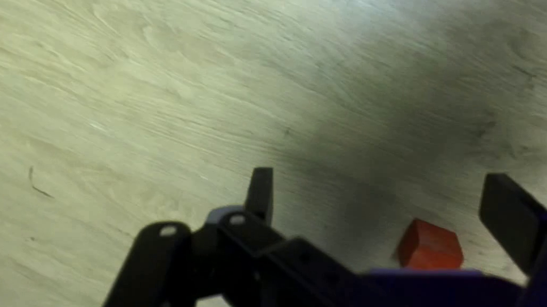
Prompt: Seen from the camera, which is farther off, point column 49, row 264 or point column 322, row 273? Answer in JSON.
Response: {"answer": "point column 49, row 264"}

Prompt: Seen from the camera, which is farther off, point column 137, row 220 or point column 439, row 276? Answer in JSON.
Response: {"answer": "point column 137, row 220"}

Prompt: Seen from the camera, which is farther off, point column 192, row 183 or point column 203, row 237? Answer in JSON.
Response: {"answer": "point column 192, row 183"}

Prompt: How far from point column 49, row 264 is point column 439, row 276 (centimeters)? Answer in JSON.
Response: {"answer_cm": 50.7}

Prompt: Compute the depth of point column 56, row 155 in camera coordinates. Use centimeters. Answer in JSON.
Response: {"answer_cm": 42.3}

